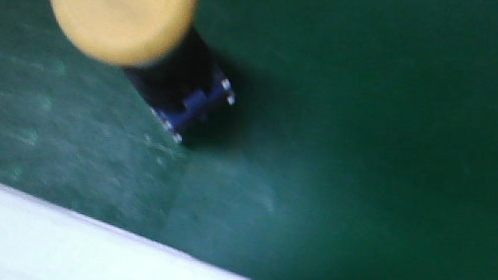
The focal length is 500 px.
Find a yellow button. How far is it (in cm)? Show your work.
Location: (126, 23)
Edges: (59, 23), (191, 23)
Size in pixels = 191 - 59 = 132 px
True size ≈ 3.4 cm
Depth = focal length · true size / size in pixels = 500 · 3.4 / 132 = 12.9 cm
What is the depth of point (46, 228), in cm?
26.8
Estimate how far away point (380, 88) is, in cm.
20.7
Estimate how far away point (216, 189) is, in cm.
20.1
